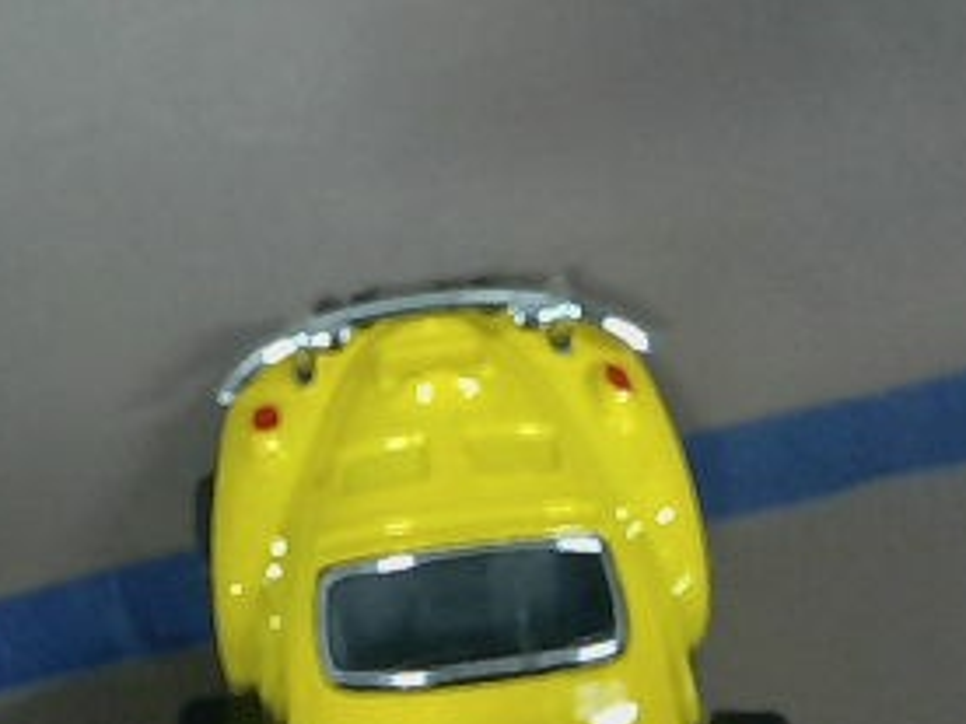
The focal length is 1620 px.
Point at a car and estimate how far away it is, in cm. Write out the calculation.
Location: (460, 575)
Edges: (240, 695), (693, 663)
Span in the image = √((693 − 240)² + (695 − 663)²) = 454 px
Physical span ≈ 4.0 cm
Depth = focal length × physical span ÷ span in the image = 1620 × 4.0 ÷ 454 = 14.3 cm
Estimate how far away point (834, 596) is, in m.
0.169
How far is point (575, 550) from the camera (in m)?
0.138
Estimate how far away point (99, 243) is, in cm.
16.3
